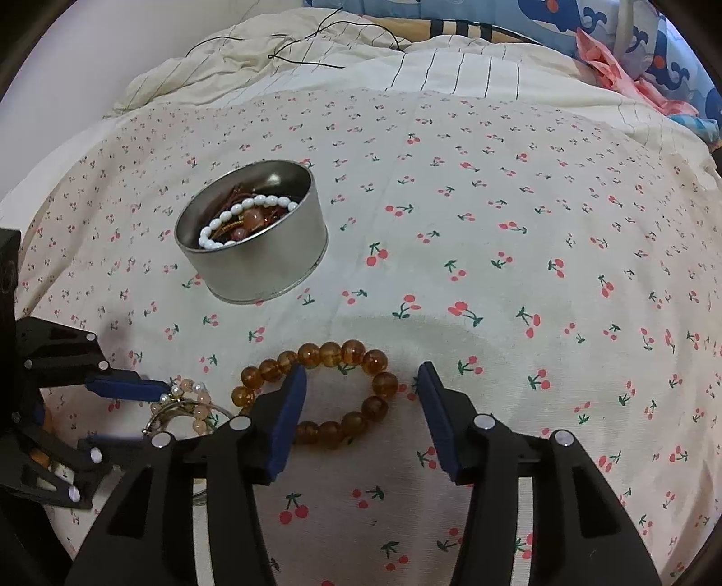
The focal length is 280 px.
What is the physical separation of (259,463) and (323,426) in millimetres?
58

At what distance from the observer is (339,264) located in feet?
0.55

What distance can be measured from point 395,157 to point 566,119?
289 millimetres

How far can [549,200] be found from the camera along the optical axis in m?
0.17

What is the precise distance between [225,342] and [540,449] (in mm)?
162

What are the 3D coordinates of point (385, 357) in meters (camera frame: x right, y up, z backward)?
(0.011, -0.026, -0.128)

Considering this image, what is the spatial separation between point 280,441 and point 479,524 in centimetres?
5.9

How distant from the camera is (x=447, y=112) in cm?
25.9

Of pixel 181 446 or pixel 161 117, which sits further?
pixel 161 117

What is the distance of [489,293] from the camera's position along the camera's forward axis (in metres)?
0.14

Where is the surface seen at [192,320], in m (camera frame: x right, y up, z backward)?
(-0.112, -0.012, -0.159)

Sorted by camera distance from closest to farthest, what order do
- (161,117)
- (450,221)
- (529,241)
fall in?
(529,241), (450,221), (161,117)

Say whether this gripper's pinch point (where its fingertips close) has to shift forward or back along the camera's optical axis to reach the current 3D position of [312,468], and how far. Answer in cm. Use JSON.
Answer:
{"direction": "back", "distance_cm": 2.1}

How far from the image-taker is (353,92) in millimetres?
340

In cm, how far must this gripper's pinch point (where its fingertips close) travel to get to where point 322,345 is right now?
2.7

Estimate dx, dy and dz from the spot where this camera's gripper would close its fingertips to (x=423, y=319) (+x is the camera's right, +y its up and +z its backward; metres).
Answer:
(0.029, 0.028, -0.005)

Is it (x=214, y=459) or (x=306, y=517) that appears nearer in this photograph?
(x=214, y=459)

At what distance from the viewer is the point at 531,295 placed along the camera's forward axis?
0.431ft

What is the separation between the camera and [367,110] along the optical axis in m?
0.29

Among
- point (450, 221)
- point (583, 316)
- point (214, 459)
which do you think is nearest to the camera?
point (214, 459)

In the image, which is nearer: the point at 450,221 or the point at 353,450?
the point at 353,450

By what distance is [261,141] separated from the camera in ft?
0.92

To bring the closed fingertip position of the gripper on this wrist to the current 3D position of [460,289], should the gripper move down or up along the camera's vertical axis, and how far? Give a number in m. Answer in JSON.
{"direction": "up", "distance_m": 0.044}

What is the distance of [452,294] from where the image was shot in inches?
5.50

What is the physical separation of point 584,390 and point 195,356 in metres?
0.22

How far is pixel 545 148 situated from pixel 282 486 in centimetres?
35.5

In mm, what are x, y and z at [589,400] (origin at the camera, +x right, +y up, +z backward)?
(116, -50, -100)
